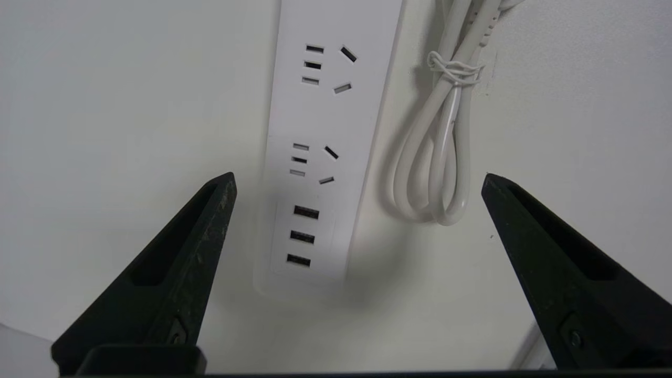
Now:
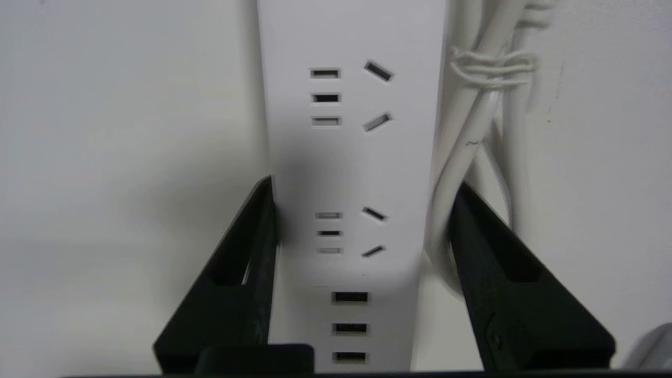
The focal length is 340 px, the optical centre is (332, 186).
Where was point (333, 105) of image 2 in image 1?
[317, 71]
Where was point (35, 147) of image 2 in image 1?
[106, 94]
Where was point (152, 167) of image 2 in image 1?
[189, 115]
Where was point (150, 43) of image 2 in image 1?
[199, 22]
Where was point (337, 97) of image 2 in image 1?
[320, 66]
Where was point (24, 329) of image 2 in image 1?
[73, 242]
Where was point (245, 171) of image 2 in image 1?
[257, 124]
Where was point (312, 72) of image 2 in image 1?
[307, 47]
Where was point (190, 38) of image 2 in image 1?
[228, 21]
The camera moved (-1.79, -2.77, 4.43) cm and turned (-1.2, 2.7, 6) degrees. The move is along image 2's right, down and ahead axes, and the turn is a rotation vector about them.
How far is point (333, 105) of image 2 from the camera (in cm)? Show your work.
Same point in image 1: (317, 71)
Lens distortion: small
With the camera's turn undone = (317, 71) rotated by (1.2, -2.7, -6) degrees = (288, 66)
Shift in x = 288 - 333 = -45 px
Pixels from centre = 288 - 332 = -44 px
Depth = (focal length × move right - pixels from centre × move ahead) / shift = (340 × (-1.79) - (-44) × 4.43) / (-45) = (-608.6 - (-194.92)) / (-45) = -413.68 / (-45) = 9.2 cm
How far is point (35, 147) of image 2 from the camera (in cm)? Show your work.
Same point in image 1: (106, 94)
Lens distortion: small
With the camera's turn undone = (106, 94) rotated by (1.2, -2.7, -6) degrees = (72, 109)
Shift in y = 109 - 147 = -38 px
Pixels from centre = 109 - 186 = -77 px
Depth = (focal length × move down - pixels from centre × move ahead) / shift = (340 × (-2.77) - (-77) × 4.43) / (-38) = (-941.8 - (-341.11)) / (-38) = -600.69 / (-38) = 15.8 cm
